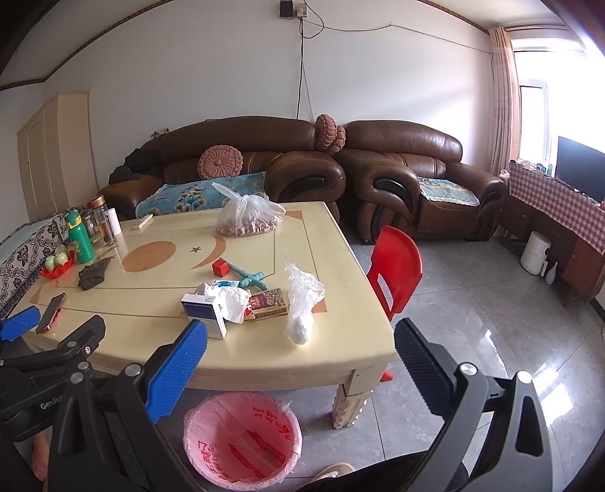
- How far is pixel column 163, row 158 from me, looking through this camera? Roughly is fine.
- 1.68 m.
- What depth would a depth sensor at the camera report for pixel column 359, row 205? Roughly is fine.
- 1.48 m.
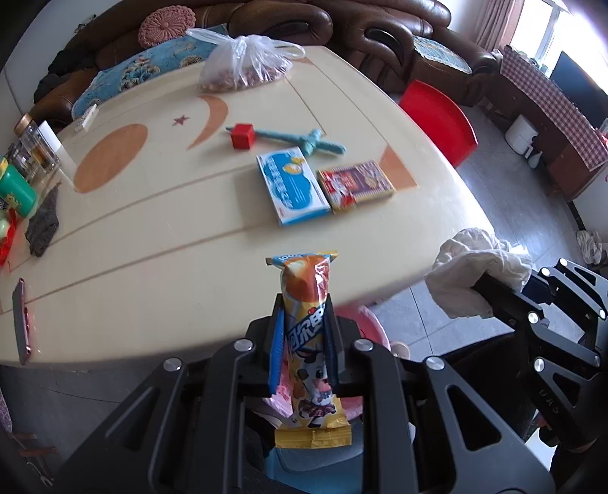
- How far is pixel column 315, row 391 from me, looking through this camera? Roughly is fine.
- 0.09 m.
- What depth would a depth sensor at the camera report for pixel column 423, row 382? Roughly is fine.
- 0.06 m.
